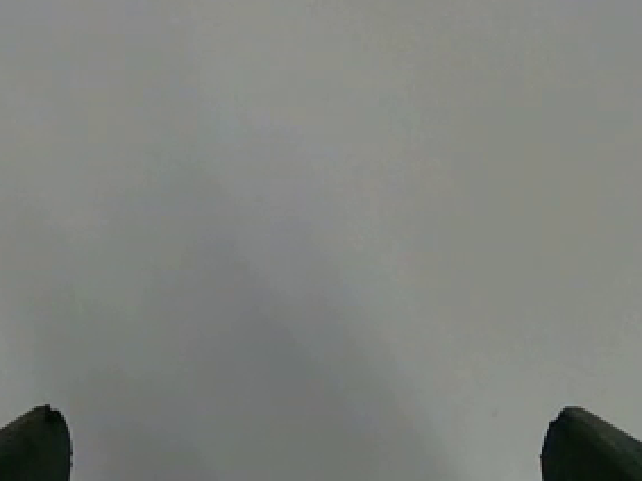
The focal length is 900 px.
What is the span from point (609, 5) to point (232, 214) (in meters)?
0.20

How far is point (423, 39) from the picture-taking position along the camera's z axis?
16.60 inches

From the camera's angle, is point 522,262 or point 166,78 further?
point 166,78

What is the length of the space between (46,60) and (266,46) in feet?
0.35

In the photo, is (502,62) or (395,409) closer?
(395,409)

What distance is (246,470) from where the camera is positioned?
0.36 meters

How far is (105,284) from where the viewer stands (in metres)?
0.39

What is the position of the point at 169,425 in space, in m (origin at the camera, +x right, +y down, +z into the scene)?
(-0.064, 0.078, 0.372)

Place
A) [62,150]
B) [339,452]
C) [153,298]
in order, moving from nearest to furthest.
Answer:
[339,452] < [153,298] < [62,150]

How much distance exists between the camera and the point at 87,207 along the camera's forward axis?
0.41 m

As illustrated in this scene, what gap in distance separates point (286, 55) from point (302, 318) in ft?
0.42

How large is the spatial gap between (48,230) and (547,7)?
252 millimetres

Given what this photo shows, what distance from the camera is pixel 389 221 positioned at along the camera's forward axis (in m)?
0.39

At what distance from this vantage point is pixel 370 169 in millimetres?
403

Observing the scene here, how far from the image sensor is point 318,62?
0.42 m

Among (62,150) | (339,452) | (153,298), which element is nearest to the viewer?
(339,452)

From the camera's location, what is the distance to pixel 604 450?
0.389 feet

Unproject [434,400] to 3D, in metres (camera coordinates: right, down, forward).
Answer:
(0.047, 0.067, 0.368)

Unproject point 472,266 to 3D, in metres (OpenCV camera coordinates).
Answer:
(0.065, 0.012, 0.386)

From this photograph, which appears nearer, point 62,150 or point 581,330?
point 581,330

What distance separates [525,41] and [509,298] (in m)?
0.12

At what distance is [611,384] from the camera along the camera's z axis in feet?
1.20

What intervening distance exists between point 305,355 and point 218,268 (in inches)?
2.14
